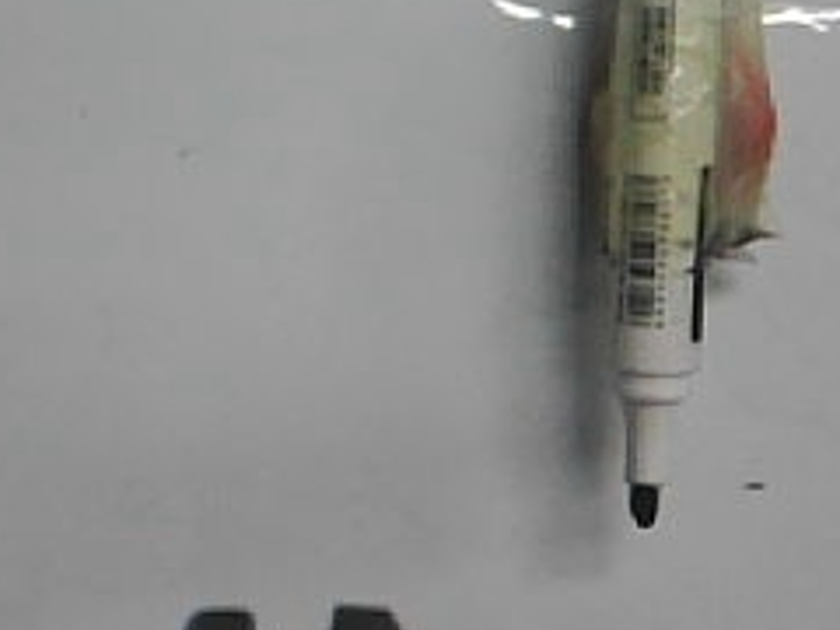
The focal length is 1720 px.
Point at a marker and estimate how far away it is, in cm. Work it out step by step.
Location: (663, 85)
Edges: (612, 76), (720, 82)
Apparent size = sqrt((720 - 612)^2 + (82 - 76)^2) = 108 px
Real size: about 1.6 cm
Distance from the camera = focal length * real size / apparent size = 1720 * 1.6 / 108 = 25.5 cm
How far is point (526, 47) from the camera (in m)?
0.281
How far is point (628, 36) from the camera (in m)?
0.261
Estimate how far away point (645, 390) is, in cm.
26.5
